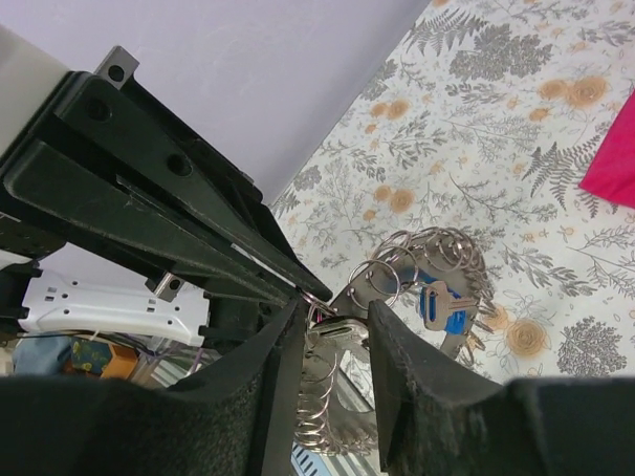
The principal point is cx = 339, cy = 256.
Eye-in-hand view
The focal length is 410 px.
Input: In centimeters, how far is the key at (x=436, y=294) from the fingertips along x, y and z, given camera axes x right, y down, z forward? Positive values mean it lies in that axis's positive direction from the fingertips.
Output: [4.9, 0.0, 5.3]
